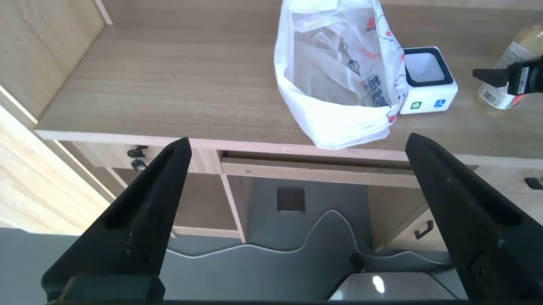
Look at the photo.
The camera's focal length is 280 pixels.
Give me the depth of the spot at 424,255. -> 38.5 inches.
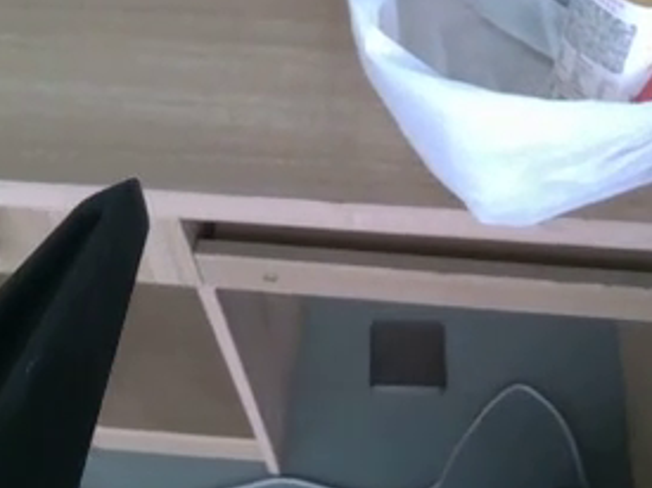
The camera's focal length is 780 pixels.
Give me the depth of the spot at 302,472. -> 39.9 inches.
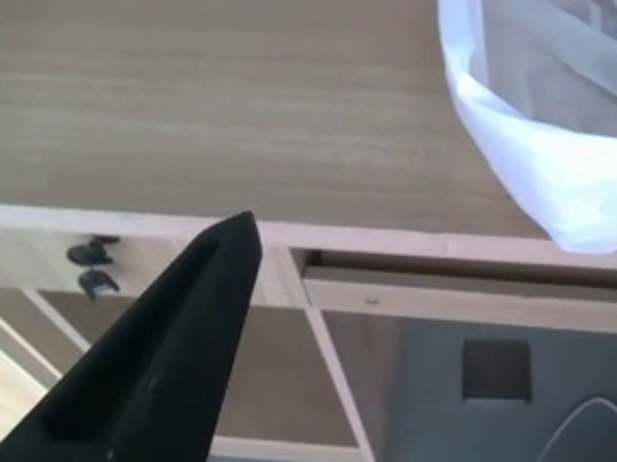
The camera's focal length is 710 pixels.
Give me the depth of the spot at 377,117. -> 20.1 inches.
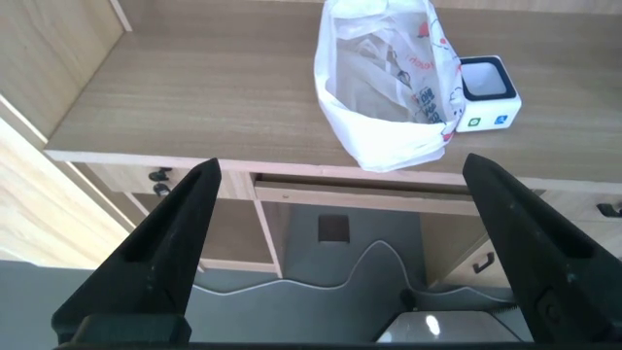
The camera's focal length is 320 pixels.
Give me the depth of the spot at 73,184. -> 21.3 inches.
